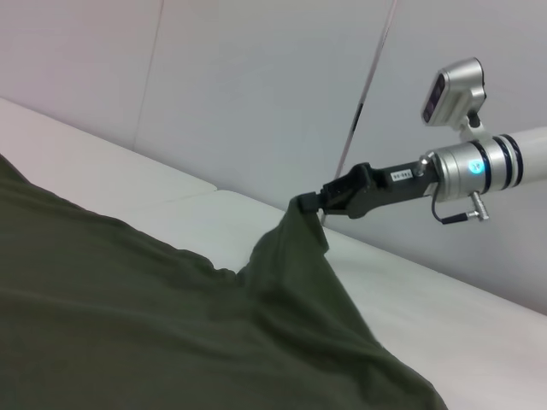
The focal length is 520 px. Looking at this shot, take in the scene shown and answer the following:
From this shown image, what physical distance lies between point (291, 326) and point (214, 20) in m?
0.593

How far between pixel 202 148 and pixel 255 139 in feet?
0.339

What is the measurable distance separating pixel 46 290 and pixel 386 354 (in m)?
0.278

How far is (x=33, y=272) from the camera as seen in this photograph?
1.416 feet

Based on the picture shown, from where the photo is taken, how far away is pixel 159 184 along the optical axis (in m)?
0.801

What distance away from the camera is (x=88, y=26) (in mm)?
954

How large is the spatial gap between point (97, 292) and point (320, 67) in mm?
520

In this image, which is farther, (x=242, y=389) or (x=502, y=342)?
(x=502, y=342)

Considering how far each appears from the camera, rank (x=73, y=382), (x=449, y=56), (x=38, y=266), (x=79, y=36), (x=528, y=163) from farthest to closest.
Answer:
(x=79, y=36) → (x=449, y=56) → (x=528, y=163) → (x=38, y=266) → (x=73, y=382)

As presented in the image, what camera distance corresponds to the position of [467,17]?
0.711 metres

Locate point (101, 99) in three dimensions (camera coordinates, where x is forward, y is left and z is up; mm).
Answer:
(972, 308, 202)

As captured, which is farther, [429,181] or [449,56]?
[449,56]

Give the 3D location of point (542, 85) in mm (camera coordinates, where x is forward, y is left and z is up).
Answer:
(693, -362, 162)

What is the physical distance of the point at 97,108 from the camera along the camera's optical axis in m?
0.980

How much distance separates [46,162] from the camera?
743 millimetres

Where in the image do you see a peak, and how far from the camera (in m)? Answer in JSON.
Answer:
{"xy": [295, 248], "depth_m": 0.536}

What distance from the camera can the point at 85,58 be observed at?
968 mm

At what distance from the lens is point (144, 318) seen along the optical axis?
0.406m
